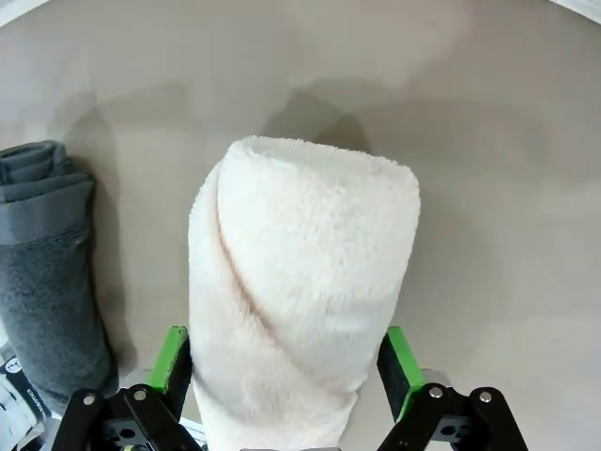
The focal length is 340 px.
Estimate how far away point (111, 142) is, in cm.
17.3
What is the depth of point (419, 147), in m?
0.132
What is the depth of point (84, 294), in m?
0.176
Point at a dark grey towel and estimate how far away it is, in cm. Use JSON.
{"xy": [47, 272], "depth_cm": 14.8}
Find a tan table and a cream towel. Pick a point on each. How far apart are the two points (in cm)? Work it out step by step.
Tan table: pixel (488, 141), depth: about 12.2 cm
Cream towel: pixel (300, 272), depth: about 8.7 cm
Offset in the image plane: about 9.1 cm
Depth offset = 12.2 - 8.7 = 3.5 cm
Straight-line distance = sqrt(offset in the image plane^2 + depth offset^2) = sqrt(9.1^2 + 3.5^2) = 9.7 cm
